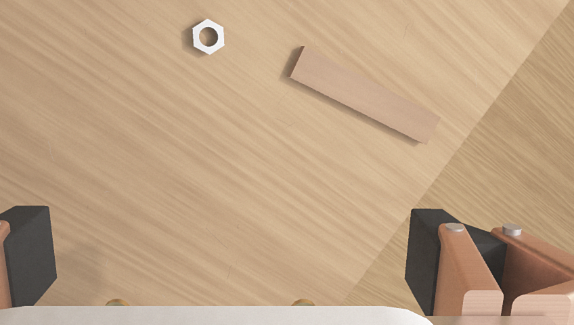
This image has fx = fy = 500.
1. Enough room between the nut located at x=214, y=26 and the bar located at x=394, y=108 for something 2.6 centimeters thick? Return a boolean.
true
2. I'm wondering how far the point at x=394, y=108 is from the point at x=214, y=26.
about 11.5 centimeters
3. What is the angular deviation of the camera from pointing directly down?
about 19°
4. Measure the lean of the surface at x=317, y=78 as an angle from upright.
about 90°
